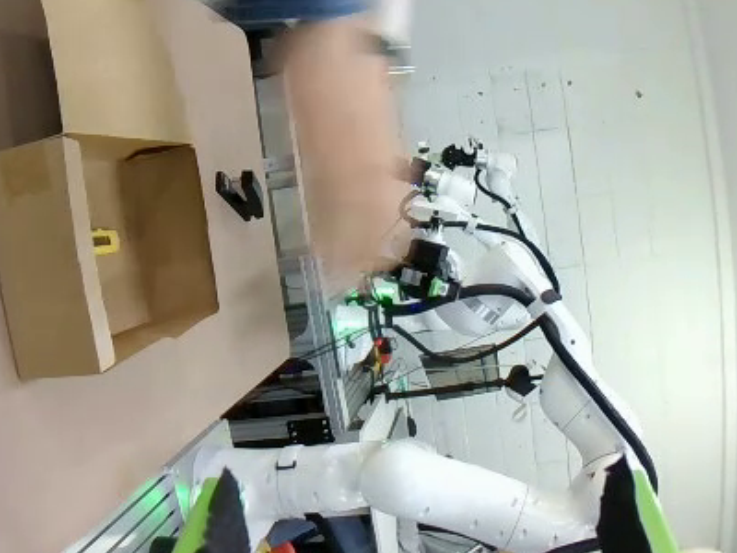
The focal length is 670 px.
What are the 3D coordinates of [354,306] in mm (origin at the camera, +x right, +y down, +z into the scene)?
(-46, 100, 2203)

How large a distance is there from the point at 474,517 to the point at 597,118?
2791 mm

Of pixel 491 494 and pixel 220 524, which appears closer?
pixel 220 524

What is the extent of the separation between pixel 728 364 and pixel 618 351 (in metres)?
0.67

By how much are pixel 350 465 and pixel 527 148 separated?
2631mm

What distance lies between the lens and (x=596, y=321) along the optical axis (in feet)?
11.12

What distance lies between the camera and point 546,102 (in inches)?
128.27

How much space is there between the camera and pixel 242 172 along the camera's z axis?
1059 millimetres

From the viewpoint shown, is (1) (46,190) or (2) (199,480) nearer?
(1) (46,190)

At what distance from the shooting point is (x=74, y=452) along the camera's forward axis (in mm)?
545

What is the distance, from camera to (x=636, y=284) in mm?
3338

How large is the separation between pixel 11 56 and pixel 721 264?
352.9cm

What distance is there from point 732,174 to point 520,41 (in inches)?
50.34

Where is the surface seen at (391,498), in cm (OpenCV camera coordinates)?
(3.3, 32.4, 93.8)

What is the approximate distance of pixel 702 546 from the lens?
3.52 metres

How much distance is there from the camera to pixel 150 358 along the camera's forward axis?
0.71 metres

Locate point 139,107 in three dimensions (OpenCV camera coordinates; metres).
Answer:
(-0.211, -0.155, 0.577)

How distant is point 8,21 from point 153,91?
0.16 m

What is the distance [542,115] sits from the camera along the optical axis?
3.27 metres

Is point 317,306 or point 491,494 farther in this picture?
point 317,306

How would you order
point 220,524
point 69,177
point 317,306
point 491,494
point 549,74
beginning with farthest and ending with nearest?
point 549,74, point 317,306, point 491,494, point 69,177, point 220,524

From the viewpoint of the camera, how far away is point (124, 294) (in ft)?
2.20

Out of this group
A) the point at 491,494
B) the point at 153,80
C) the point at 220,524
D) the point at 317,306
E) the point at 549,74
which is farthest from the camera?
the point at 549,74
